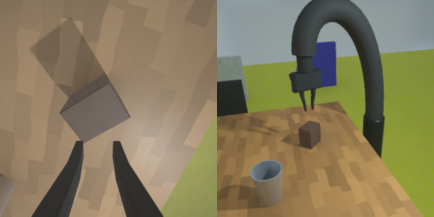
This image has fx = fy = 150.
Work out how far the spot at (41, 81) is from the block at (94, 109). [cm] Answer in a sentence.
The spot at (41, 81) and the block at (94, 109) sit about 11.3 cm from each other.

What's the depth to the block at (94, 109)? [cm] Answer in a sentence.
Relative to the camera, the block at (94, 109) sits at a depth of 16.0 cm.

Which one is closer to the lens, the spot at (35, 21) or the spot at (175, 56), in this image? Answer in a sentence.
Out of the spot at (35, 21) and the spot at (175, 56), closest to the camera is the spot at (35, 21).

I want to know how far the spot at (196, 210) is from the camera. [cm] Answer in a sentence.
Measured from the camera, the spot at (196, 210) is 148.9 cm away.

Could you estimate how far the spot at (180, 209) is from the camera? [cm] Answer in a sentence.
The distance from the camera to the spot at (180, 209) is 146.9 cm.

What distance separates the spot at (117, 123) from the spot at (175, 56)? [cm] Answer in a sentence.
In the real scene, the spot at (117, 123) and the spot at (175, 56) are separated by 13.7 cm, point to point.

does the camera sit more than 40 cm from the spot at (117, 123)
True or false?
False.

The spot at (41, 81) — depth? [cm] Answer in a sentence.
The camera is separated from the spot at (41, 81) by 21.6 cm.

